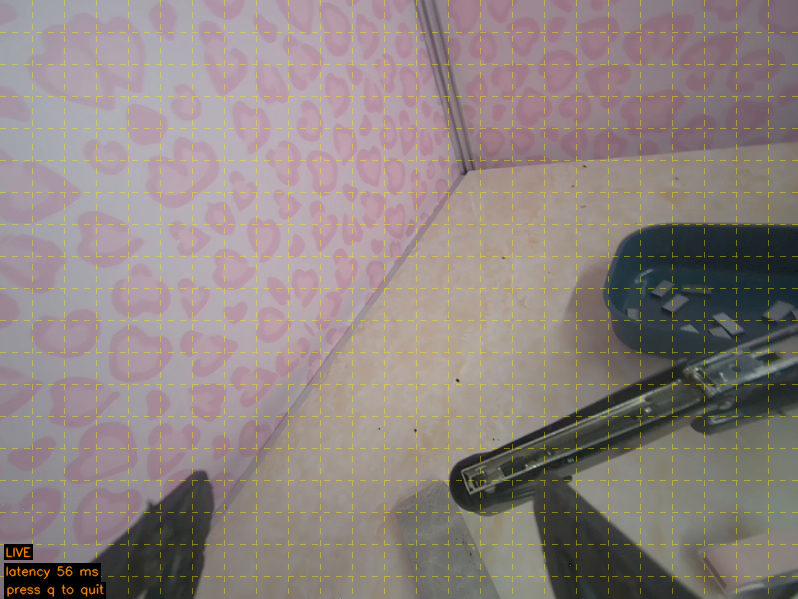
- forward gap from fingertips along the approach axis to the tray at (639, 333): 9.9 inches
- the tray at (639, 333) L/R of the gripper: right
